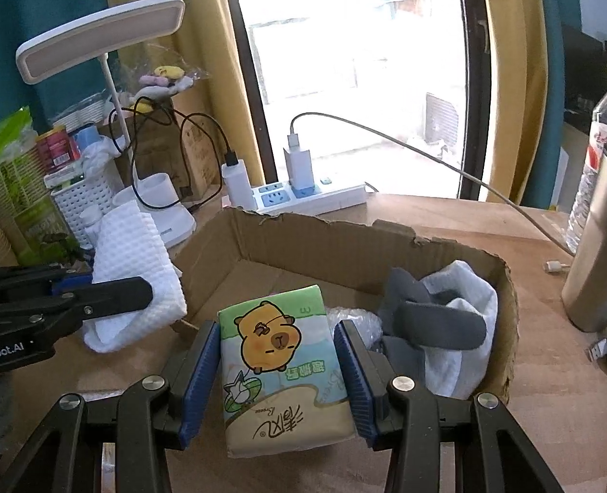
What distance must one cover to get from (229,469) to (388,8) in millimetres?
1722

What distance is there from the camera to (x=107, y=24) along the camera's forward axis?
0.147m

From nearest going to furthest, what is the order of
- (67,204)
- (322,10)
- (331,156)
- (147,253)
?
(147,253) → (67,204) → (322,10) → (331,156)

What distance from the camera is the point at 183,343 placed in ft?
0.810

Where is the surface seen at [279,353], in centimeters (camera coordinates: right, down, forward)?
(-0.8, 3.9, 10.3)

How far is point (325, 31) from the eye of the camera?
1492mm

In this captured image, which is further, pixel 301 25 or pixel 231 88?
pixel 301 25

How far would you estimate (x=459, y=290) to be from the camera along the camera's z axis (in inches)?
7.07

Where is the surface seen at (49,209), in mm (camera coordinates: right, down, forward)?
(-389, -59, 330)

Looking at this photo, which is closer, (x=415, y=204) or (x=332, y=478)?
(x=332, y=478)

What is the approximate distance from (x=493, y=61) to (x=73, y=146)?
3.190 ft

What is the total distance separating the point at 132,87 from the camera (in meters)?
0.383

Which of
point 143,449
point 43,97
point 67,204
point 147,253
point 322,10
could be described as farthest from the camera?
point 322,10

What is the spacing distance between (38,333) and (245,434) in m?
0.094

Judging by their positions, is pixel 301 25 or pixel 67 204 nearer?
pixel 67 204

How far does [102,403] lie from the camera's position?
0.064 metres

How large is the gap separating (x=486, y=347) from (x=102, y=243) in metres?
0.230

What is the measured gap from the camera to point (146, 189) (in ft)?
1.187

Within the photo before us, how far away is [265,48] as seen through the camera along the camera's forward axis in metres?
1.726

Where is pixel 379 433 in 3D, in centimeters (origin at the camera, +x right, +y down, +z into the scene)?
(2.1, 4.9, 6.6)

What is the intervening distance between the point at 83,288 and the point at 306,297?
0.370ft

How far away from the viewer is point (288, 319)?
0.113 m

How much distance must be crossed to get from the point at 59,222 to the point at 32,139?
0.475ft
